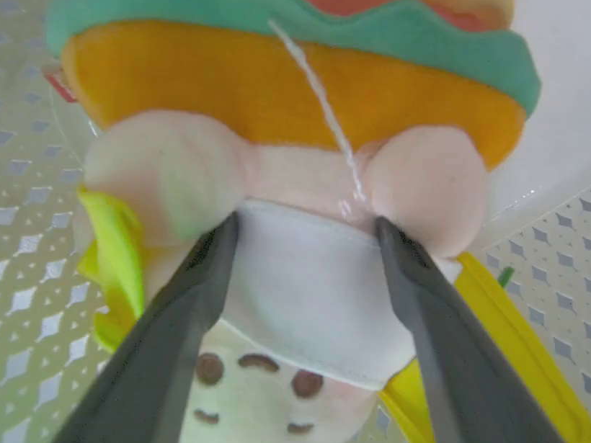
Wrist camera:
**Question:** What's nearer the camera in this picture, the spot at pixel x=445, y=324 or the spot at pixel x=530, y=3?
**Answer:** the spot at pixel x=445, y=324

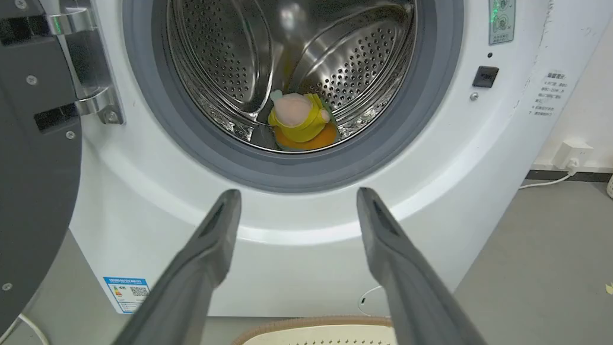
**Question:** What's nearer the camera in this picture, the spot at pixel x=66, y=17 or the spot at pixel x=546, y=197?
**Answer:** the spot at pixel x=66, y=17

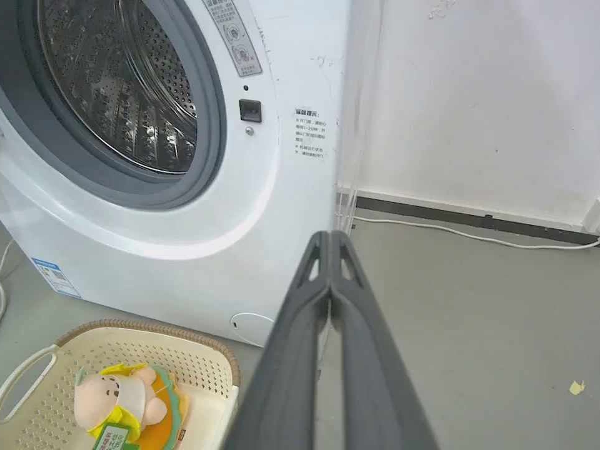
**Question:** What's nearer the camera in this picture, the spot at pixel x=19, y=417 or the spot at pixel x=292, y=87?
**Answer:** the spot at pixel x=292, y=87

